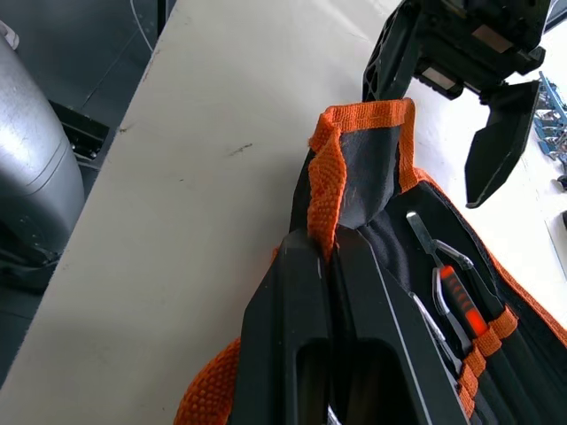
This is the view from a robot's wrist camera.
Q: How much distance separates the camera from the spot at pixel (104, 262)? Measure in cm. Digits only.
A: 10.5
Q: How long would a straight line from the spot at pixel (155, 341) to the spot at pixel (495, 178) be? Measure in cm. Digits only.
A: 16.2
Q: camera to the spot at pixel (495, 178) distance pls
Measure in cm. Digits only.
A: 16.3
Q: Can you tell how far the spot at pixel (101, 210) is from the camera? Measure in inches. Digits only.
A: 4.4
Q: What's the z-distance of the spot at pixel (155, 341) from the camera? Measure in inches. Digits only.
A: 4.0
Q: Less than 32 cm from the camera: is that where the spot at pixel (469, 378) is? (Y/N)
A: Y
